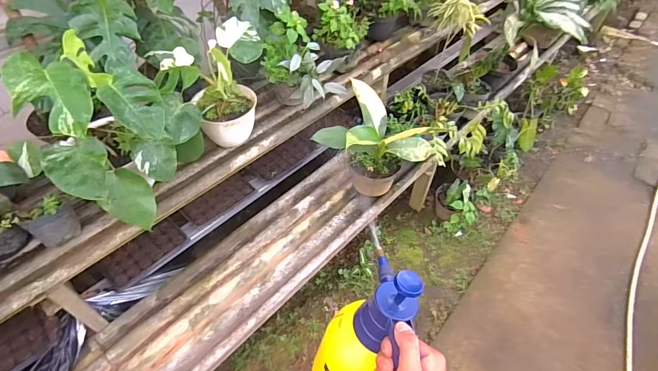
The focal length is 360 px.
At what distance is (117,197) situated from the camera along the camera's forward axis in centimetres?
94.1

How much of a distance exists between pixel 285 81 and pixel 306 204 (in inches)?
19.76

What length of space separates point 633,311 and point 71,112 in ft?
7.44

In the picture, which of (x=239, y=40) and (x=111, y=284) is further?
(x=111, y=284)

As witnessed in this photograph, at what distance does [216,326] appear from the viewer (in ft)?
3.84

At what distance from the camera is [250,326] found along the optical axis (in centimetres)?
116.4

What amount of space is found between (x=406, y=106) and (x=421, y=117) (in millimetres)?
88

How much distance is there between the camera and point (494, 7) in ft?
7.85

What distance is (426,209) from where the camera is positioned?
2.05 m

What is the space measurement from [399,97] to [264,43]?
748 millimetres

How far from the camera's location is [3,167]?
84.2 centimetres

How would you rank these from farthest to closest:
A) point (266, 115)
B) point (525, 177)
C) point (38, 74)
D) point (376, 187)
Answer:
point (525, 177) → point (376, 187) → point (266, 115) → point (38, 74)

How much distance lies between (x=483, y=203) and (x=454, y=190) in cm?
37.0

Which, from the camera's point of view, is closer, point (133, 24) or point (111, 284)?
point (133, 24)

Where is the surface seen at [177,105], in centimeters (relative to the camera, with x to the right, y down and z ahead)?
(-42.3, -22.3, 101.2)

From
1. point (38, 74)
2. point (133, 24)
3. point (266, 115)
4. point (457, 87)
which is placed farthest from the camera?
point (457, 87)

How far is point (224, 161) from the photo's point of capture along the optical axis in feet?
4.10

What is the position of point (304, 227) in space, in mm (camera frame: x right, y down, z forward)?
(-99, 165, 1432)

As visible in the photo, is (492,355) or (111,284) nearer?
(111,284)

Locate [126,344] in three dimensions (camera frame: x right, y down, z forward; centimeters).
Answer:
(-63.5, 49.6, 113.1)

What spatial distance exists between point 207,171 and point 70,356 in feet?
2.20

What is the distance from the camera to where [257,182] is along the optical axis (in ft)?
5.04

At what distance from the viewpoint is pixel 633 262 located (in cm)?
187.4
